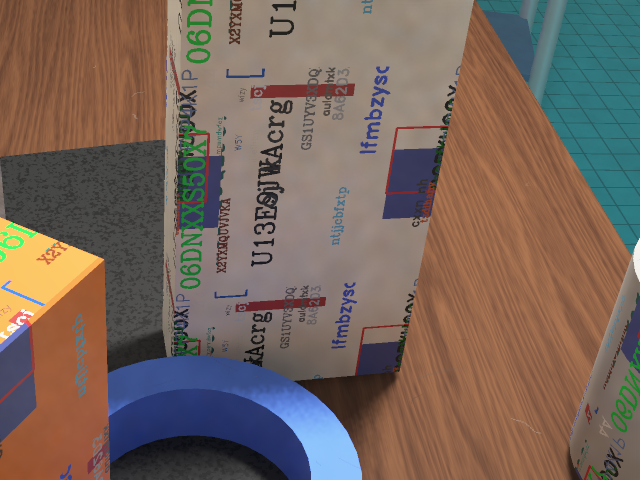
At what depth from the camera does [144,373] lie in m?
0.378

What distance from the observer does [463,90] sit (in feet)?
2.062

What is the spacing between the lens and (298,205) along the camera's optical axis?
0.364m

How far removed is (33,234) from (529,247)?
331 mm

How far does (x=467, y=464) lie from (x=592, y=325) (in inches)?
4.22

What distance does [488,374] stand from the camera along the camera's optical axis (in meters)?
0.434

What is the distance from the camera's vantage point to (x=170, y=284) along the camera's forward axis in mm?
390

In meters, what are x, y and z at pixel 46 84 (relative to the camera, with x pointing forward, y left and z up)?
(0.585, 0.150, 0.086)

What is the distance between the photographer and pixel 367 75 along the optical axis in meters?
0.339

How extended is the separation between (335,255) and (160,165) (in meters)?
0.175

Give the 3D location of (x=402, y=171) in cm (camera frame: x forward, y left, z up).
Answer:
(36.5, -2.8, 2.4)

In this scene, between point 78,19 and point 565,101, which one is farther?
point 565,101

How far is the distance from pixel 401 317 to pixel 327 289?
0.116 feet

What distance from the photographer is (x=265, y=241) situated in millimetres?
371

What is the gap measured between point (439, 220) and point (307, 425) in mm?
180

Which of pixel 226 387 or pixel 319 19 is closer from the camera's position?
pixel 319 19

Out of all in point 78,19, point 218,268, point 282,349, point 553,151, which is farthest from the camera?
point 78,19

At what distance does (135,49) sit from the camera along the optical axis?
0.628 meters

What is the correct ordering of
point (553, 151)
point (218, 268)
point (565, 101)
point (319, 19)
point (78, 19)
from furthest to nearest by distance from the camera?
point (565, 101), point (78, 19), point (553, 151), point (218, 268), point (319, 19)

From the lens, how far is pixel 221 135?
0.341 meters

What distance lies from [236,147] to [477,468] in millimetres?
151

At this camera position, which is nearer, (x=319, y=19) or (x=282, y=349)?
(x=319, y=19)

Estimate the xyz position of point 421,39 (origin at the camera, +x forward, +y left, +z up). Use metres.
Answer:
(0.335, -0.032, 0.063)
